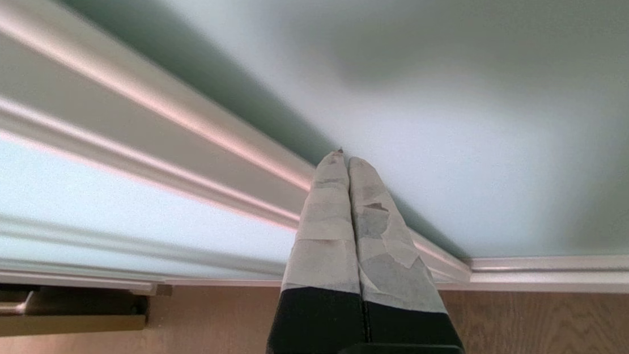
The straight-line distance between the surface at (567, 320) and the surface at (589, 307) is 4.2 centimetres.
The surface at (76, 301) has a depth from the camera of 105.8 centimetres.
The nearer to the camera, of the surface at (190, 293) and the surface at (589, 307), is the surface at (589, 307).
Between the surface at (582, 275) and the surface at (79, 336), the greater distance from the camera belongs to the surface at (79, 336).
